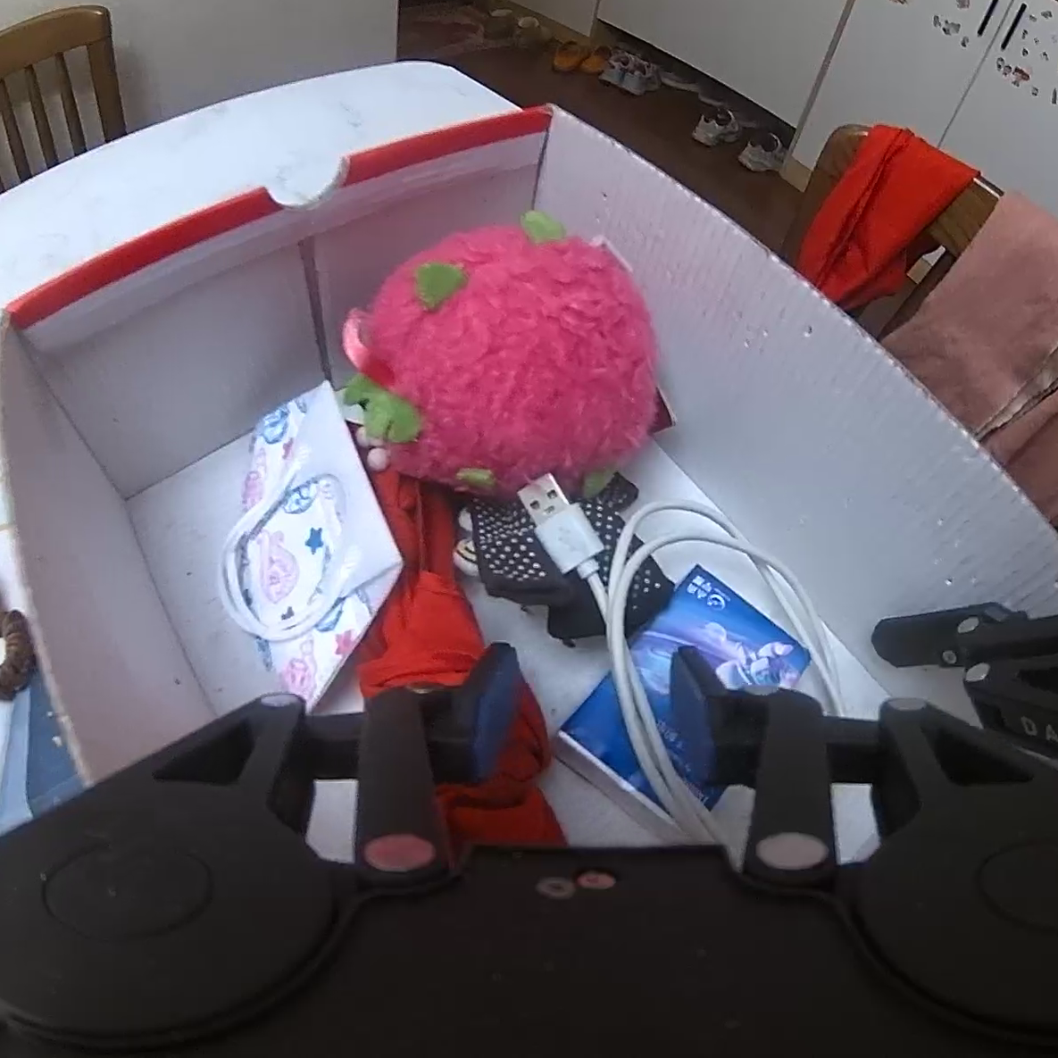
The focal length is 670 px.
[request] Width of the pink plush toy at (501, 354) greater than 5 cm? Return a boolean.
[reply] True
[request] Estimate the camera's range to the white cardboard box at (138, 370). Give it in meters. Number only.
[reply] 0.171
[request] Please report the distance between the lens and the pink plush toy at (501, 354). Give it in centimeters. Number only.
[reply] 16.2
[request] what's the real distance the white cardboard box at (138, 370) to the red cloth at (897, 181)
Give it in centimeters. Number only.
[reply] 53.7
